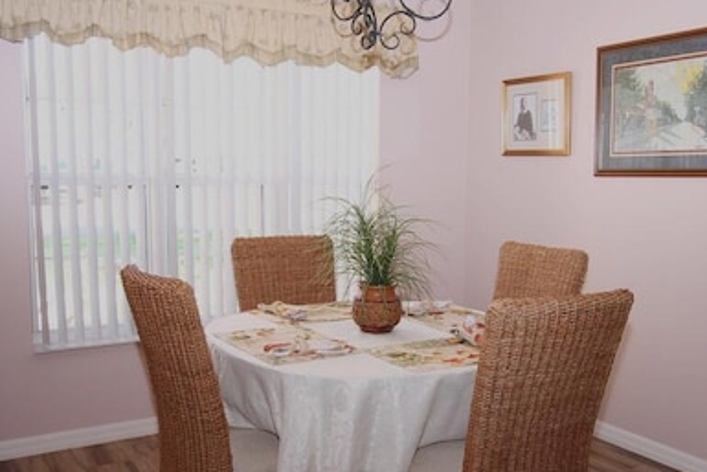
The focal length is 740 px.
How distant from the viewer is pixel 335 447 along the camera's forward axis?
2.01 m

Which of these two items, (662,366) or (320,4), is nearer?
(662,366)

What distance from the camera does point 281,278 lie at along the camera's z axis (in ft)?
11.0

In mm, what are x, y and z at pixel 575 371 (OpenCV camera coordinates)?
(560, 343, 1818)

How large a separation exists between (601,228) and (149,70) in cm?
238

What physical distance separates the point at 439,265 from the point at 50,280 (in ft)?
7.43

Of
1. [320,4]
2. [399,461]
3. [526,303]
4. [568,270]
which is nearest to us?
[526,303]

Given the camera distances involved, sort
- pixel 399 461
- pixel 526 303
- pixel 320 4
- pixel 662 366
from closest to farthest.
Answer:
1. pixel 526 303
2. pixel 399 461
3. pixel 662 366
4. pixel 320 4

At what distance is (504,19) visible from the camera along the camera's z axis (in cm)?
427

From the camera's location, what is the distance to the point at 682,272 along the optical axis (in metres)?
3.29

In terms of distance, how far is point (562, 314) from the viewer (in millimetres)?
1712

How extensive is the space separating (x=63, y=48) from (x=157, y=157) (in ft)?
2.08

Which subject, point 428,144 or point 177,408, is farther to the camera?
point 428,144

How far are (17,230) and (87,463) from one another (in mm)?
1113

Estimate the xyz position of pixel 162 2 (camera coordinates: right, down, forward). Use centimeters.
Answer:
(-90, -110, 358)

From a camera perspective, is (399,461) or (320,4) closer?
(399,461)

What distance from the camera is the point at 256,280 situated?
10.8ft

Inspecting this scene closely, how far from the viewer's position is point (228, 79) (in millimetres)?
3867

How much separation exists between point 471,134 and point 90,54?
7.39ft

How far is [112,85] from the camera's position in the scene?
3.59m

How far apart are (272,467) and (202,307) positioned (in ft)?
6.07

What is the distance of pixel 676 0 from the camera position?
329cm

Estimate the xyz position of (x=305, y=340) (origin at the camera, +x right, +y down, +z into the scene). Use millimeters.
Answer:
(-153, 340, 2374)
